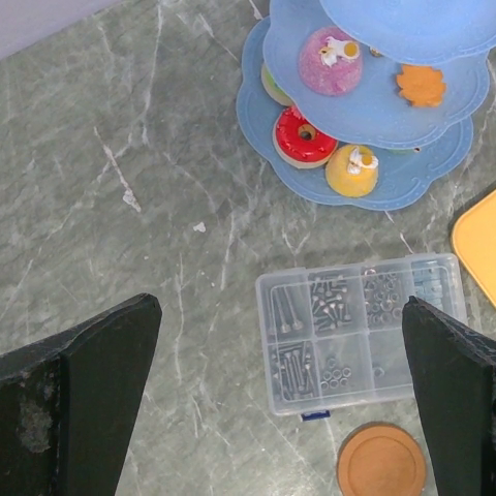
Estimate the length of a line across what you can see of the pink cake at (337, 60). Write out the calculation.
True span: about 5.2 cm
Edge pixels: (299, 60), (362, 60)
Span in the image = 362 - 299 = 63 px
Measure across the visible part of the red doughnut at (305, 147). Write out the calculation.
True span: about 6.5 cm
Edge pixels: (276, 122), (325, 162)
Span in the image = sqrt((325 - 276)^2 + (162 - 122)^2) = 63 px
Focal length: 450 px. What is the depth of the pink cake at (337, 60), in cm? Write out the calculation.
Depth = focal length * true span / span in the image = 450 * 5.2 / 63 = 37.1 cm
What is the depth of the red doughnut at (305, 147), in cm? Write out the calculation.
Depth = focal length * true span / span in the image = 450 * 6.5 / 63 = 46.4 cm
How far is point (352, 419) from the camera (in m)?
0.459
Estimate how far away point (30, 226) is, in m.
0.460
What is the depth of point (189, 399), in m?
0.450
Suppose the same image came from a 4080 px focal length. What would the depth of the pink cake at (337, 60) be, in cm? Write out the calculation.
Depth = focal length * true span / span in the image = 4080 * 5.2 / 63 = 336.8 cm
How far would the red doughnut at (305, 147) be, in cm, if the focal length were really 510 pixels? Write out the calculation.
Depth = focal length * true span / span in the image = 510 * 6.5 / 63 = 52.6 cm
